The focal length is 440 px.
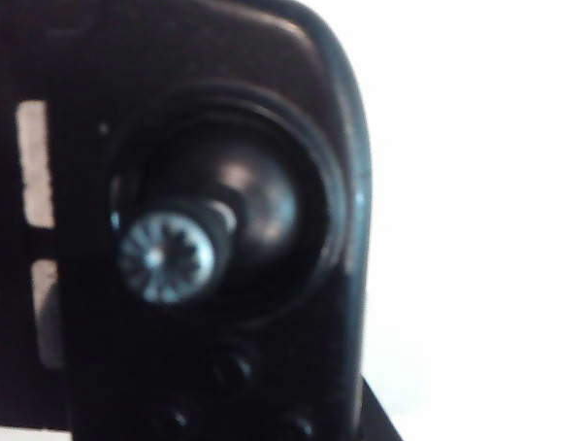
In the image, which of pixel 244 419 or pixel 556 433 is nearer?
pixel 244 419

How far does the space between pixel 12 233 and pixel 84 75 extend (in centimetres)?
3.0

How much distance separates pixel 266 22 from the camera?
60 millimetres

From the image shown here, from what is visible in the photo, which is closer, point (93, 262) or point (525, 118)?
point (93, 262)

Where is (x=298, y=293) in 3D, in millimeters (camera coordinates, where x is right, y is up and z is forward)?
(1, -11, 68)

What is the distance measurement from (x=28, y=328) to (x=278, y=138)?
0.057 meters

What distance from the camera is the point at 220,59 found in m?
0.060

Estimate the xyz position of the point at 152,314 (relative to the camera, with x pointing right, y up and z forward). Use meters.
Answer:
(-0.022, -0.015, 0.069)

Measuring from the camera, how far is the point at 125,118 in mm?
65

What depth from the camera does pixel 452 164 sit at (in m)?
0.097

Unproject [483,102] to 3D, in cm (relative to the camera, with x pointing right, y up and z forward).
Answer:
(3.9, 2.4, 9.0)

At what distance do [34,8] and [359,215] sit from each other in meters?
0.056

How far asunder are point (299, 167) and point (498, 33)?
0.052 metres

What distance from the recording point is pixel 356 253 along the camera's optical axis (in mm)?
67

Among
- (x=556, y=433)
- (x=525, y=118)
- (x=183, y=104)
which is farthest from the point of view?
(x=556, y=433)

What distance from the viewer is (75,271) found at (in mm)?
71

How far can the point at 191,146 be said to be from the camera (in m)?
0.065

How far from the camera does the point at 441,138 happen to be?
0.312 ft

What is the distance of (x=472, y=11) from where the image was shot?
0.084 metres

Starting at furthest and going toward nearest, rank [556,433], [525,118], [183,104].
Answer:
1. [556,433]
2. [525,118]
3. [183,104]

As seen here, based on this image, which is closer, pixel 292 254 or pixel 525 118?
pixel 292 254

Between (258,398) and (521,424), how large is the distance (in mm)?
81

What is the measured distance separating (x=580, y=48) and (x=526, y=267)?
48 millimetres
